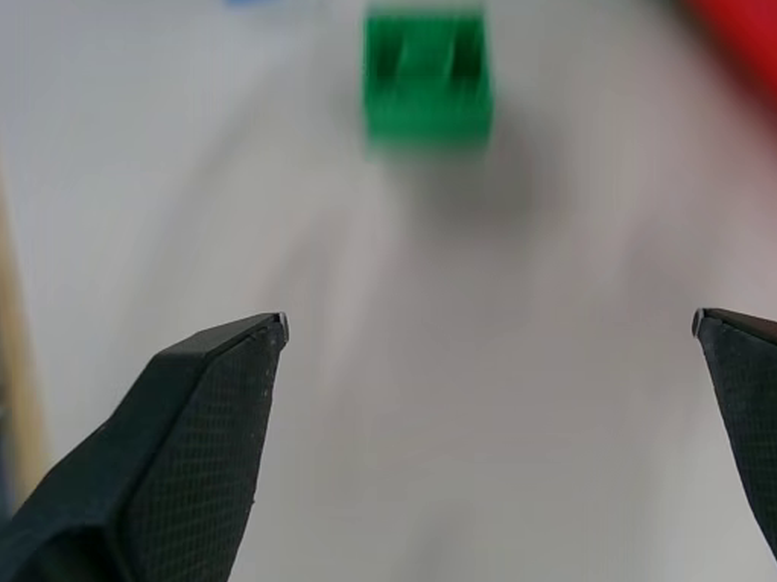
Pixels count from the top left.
Question: what depth is the large green brick at <424, 63> at
I need it in m.
Answer: Around 0.156 m.

Question: Width across the large green brick at <424, 63>, please. I need it in m.
Answer: Around 0.032 m.

